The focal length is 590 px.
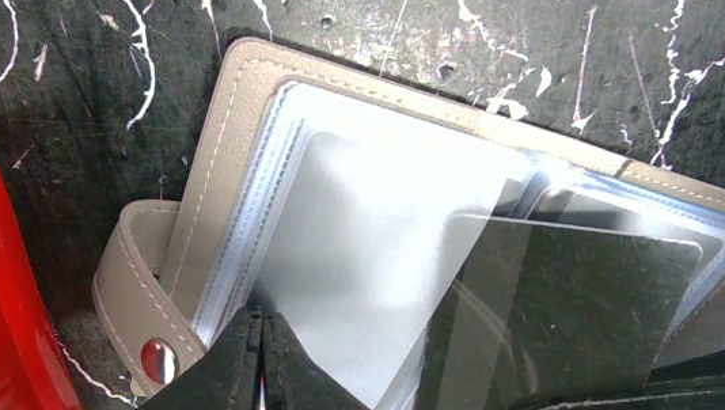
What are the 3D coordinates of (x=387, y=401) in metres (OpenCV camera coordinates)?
(0.007, 0.057, 0.170)

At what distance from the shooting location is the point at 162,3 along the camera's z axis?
11.2cm

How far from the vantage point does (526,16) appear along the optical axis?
134mm

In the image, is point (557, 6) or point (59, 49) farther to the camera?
point (557, 6)

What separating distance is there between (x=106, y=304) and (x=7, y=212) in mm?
31

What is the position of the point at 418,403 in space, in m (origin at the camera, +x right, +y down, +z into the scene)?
(0.016, 0.058, 0.172)

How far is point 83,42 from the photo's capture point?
0.111 metres

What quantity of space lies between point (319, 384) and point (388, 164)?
2.24 inches

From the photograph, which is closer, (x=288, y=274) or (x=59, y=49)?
(x=59, y=49)

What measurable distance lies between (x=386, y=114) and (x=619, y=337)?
78mm

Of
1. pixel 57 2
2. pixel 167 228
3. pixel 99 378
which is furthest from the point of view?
pixel 99 378

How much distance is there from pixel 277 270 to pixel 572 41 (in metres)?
0.083

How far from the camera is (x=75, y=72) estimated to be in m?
0.113

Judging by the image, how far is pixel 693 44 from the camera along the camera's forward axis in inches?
5.87

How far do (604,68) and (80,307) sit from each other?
0.138 meters

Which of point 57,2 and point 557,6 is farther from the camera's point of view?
point 557,6

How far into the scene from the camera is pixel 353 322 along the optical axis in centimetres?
15.3

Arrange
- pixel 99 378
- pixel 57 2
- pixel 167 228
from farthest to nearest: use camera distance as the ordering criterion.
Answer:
pixel 99 378 > pixel 167 228 > pixel 57 2

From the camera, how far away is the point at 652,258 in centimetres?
14.6

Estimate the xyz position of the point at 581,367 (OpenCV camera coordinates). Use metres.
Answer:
(0.054, 0.041, 0.153)

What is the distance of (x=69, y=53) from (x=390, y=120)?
67 millimetres

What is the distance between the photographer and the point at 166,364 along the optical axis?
10.9 cm

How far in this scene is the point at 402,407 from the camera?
17.3cm
